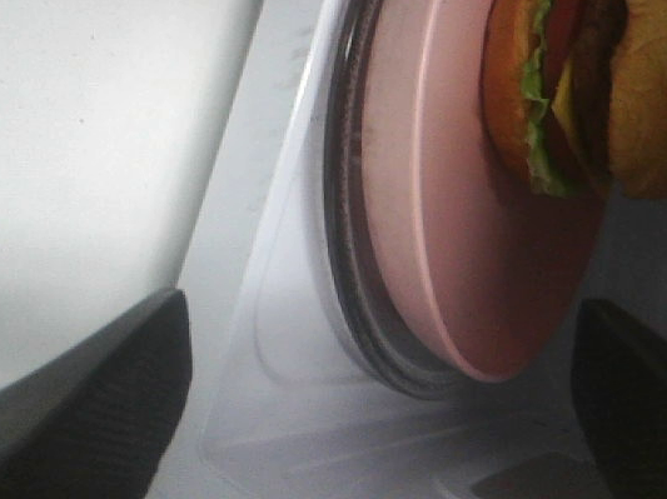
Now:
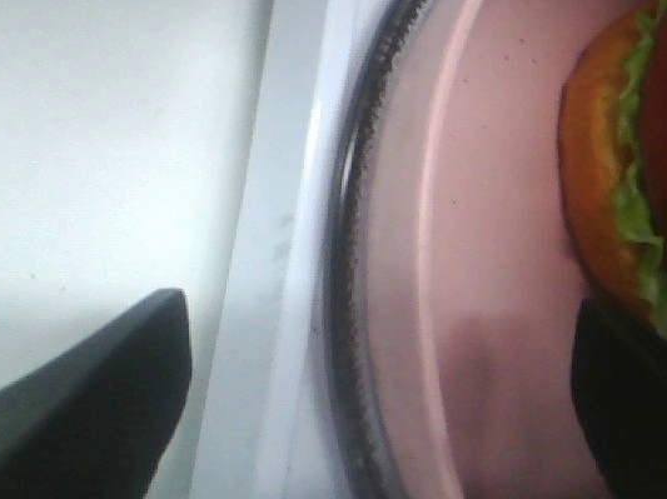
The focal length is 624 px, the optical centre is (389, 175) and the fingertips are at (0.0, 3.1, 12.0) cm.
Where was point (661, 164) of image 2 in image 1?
[557, 50]
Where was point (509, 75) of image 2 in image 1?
out of view
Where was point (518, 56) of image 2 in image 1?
out of view
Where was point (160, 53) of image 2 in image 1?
out of view
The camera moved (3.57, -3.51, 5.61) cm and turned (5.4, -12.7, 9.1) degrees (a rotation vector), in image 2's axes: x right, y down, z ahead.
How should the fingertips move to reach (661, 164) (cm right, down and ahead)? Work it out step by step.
Match in image 1: (557, 50)
Lens distortion: small
With the camera's turn undone = (557, 50) rotated by (-5.4, 12.7, -9.1) degrees = (693, 64)
Shift in y = 64 - 164 = -100 px
Pixels from centre = 64 - 175 = -111 px
Depth = (focal length × move down - pixels from centre × move ahead) / shift = (624 × (-3.51) - (-111) × 5.61) / (-100) = (-2190.24 - (-622.71)) / (-100) = -1567.53 / (-100) = 15.7 cm
Right of the camera = (x - centre x) × depth / focal length = (661 - 389) × 15.7 / 624 = 6.8 cm
Down from the camera = (y - centre y) × depth / focal length = (164 - 175) × 15.7 / 624 = -0.3 cm
From the fingertips = (right, down, depth) - fingertips = (6.8, -0.3, 15.7) - (0.0, 3.1, 12.0) = (6.8, -3.4, 3.7) cm
Would the fingertips close on that exact spot? no
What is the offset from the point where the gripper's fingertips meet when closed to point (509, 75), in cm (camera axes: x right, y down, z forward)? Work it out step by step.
Match in image 1: out of view, so can't triangulate
Depth ≈ 17.7 cm
Right of the camera = (x - centre x) × depth / focal length = (509 - 389) × 17.7 / 624 = 3.4 cm
Down from the camera = (y - centre y) × depth / focal length = (75 - 175) × 17.7 / 624 = -2.8 cm
From the fingertips = (right, down, depth) - fingertips = (3.4, -2.8, 17.7) - (0.0, 3.1, 12.0) = (3.4, -5.9, 5.7) cm
Would the fingertips close on that exact spot? no
